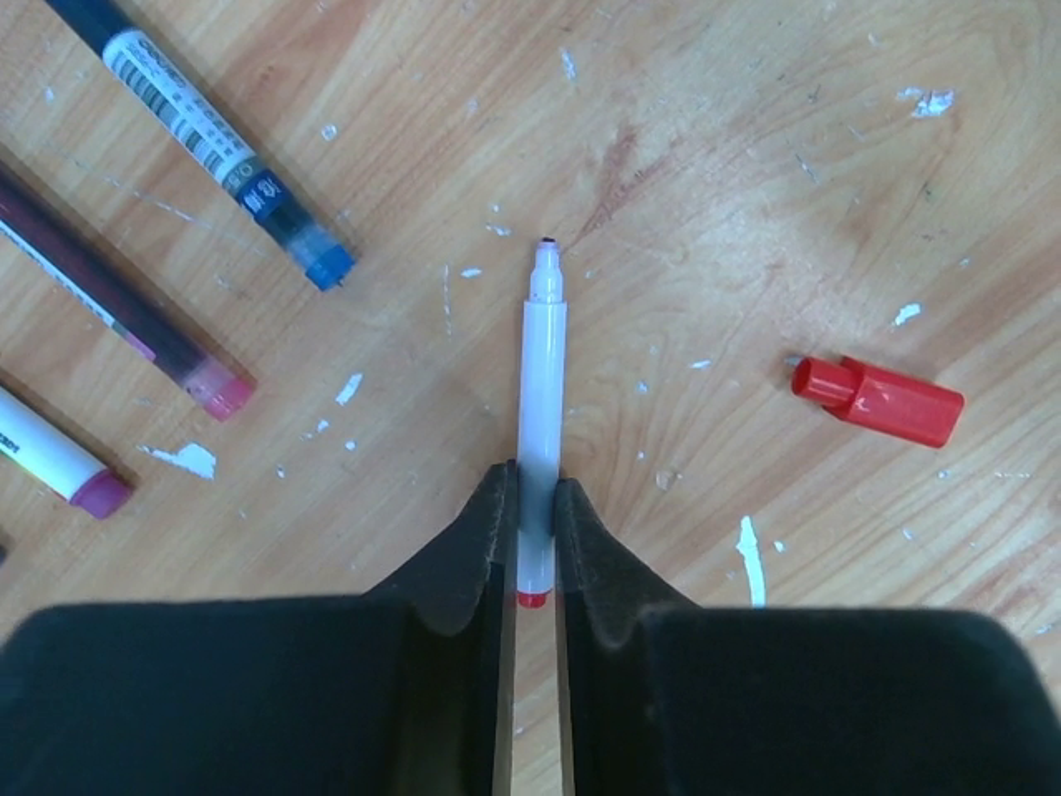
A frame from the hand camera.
Prompt: Sanity check: how long is the white pen located at [542, 307] really? Answer in a sentence.
Response: It comes to about 3.4 inches.

Prompt: Sanity check: how long is the red pen cap located at [897, 405] really? Answer in a sentence.
Response: It comes to about 1.4 inches.

Prompt: Looking at the picture, what's the actual width of the red pen cap located at [897, 405]? Tell me briefly.
Response: roughly 0.5 inches

